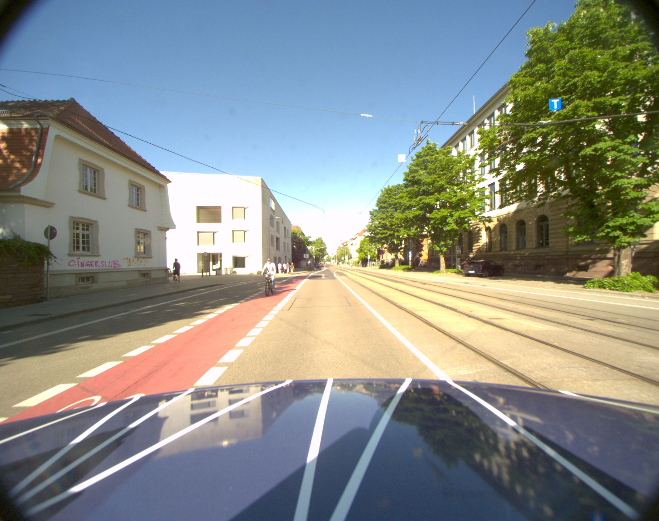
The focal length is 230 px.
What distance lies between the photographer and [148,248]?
1643 centimetres

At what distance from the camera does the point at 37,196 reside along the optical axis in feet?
31.8

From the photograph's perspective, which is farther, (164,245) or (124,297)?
(164,245)

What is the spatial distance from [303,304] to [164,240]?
15.1 metres

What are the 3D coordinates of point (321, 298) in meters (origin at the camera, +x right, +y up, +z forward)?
(-0.41, -1.66, 10.88)

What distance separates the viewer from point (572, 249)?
18121 millimetres

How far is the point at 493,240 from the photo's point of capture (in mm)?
26476

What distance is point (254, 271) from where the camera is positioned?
32.6 meters

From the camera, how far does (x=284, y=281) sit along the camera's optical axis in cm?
2089

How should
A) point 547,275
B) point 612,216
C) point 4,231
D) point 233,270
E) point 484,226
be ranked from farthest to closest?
point 233,270, point 484,226, point 547,275, point 612,216, point 4,231

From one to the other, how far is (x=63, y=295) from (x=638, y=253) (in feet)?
104

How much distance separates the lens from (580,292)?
1147 cm

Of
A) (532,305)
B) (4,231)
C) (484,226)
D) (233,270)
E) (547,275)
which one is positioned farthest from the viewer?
(233,270)

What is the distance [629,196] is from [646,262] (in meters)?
8.22

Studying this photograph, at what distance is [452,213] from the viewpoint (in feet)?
79.4

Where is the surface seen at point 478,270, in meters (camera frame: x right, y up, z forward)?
(13.15, -0.67, 20.57)

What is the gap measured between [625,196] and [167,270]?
2700 cm

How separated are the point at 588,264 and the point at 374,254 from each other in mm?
50623

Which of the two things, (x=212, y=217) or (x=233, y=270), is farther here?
(x=212, y=217)

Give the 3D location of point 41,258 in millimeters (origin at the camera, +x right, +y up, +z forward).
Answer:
(-11665, 186, 9340)

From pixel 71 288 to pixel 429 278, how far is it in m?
24.2

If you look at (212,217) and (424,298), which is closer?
(424,298)

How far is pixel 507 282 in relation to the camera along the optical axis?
16801 mm
